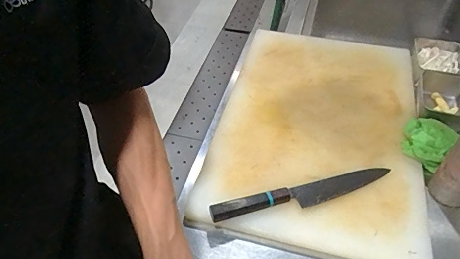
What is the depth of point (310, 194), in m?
0.620
